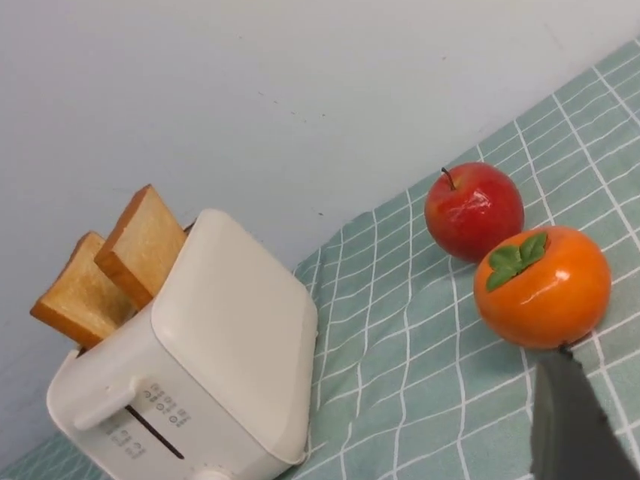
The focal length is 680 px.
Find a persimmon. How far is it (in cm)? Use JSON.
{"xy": [542, 290], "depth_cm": 39.7}
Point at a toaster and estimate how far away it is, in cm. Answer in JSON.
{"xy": [203, 360], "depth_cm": 46.8}
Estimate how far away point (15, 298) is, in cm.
96.2
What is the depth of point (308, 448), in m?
0.53
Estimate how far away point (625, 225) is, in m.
0.47
